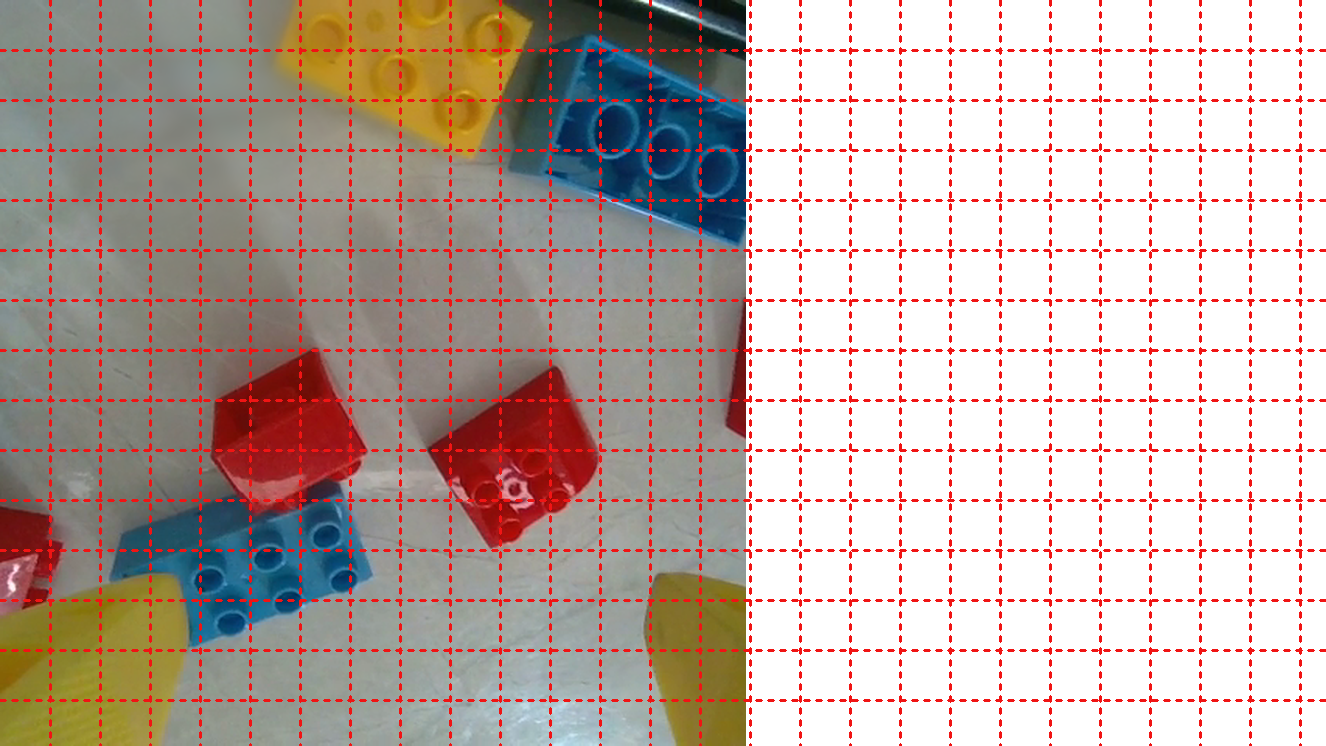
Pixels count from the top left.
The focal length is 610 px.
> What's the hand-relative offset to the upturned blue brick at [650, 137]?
right 0.057 metres, up 0.060 metres, forward 0.087 metres
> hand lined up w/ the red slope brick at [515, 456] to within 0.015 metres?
no
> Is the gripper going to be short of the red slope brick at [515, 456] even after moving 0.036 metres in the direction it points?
yes
